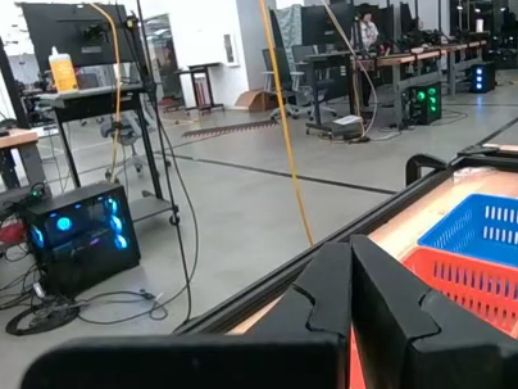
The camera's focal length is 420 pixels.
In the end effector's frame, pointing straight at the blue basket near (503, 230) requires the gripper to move down.
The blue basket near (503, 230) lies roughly 17.3 inches from the fingertips.
